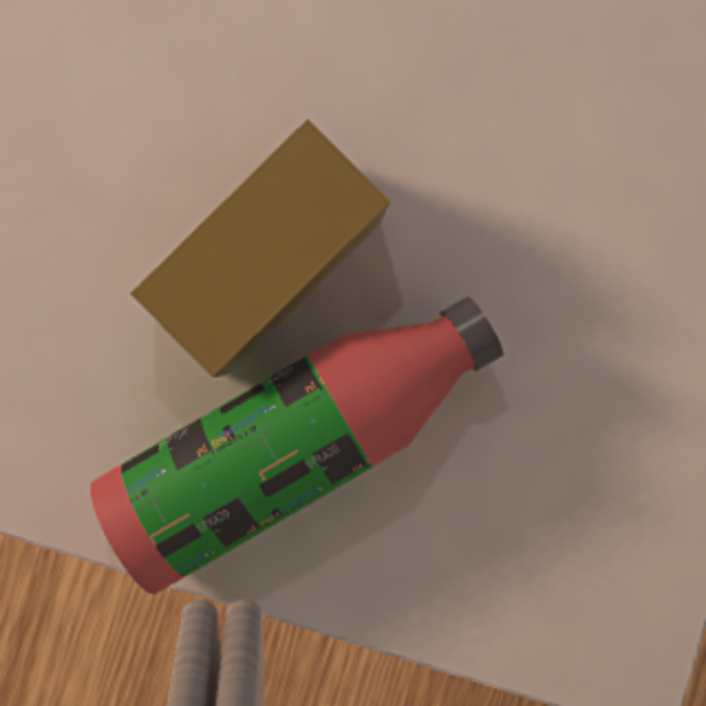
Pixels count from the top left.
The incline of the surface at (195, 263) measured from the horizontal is 0°.
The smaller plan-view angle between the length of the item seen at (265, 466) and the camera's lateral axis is 30°.
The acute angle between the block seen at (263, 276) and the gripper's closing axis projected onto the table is 44°.
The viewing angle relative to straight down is 2°.
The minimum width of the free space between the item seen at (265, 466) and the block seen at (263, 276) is 1.1 centimeters.
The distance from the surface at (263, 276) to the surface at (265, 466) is 7.6 centimeters.
